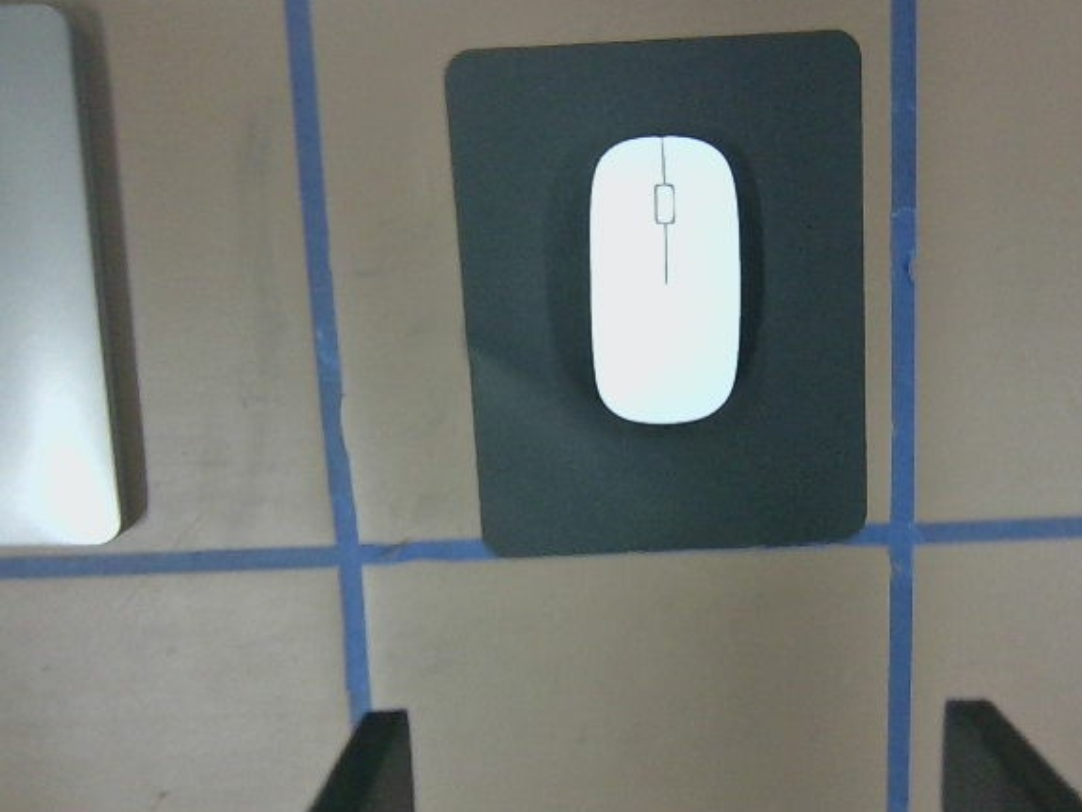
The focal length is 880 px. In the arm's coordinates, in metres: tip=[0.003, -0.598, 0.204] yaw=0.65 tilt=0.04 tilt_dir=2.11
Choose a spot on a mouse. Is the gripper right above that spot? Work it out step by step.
Mouse: at (664, 193)
Where the gripper would land: (635, 506)
Error right in the image ≈ 0.013 m
Error up in the image ≈ 0.127 m
Image right, in the arm's axes = (cos(yaw), sin(yaw)) = (cos(0.65), sin(0.65)) = (0.796, 0.605)
Image up, in the arm's axes = (-sin(yaw), cos(yaw)) = (-0.605, 0.796)
Move = error right · image right + error up · image up = 0.013 · (0.796, 0.605) + 0.127 · (-0.605, 0.796) = (-0.066, 0.109) m
Goal = tip + move = (0.003, -0.598) + (-0.066, 0.109) = (-0.063, -0.489) m
Length of the move = √((-0.066)² + 0.109²) = 0.127 m
Lined up (within 0.02 m)? 0.127 ≥ 0.02, so no
